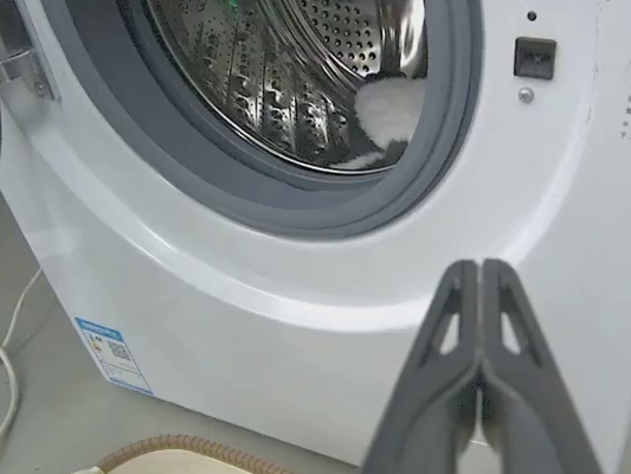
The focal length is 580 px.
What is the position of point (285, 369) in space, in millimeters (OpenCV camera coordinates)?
(-26, 125, 573)

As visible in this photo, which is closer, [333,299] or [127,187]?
[333,299]

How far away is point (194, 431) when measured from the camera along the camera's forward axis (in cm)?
74.1

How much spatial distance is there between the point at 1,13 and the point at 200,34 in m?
0.16

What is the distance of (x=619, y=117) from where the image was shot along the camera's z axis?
0.27m

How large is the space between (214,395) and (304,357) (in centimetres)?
17.5

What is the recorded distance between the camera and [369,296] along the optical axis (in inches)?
18.90

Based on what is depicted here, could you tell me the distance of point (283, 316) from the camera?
530mm

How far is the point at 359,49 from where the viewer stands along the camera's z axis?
30.57 inches

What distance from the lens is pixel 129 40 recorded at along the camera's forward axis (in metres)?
0.53

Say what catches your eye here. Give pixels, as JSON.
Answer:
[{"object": "looped white cable", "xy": [11, 403]}]

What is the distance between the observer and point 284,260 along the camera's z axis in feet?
1.68

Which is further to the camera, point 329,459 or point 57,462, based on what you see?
point 57,462

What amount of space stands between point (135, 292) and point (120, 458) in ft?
0.53

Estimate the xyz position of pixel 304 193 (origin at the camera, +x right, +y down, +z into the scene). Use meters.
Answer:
(-0.008, -0.037, 0.520)

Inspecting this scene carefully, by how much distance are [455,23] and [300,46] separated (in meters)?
0.45

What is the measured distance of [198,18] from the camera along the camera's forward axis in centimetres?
59.3

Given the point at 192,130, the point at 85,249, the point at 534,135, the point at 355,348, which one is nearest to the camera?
the point at 534,135
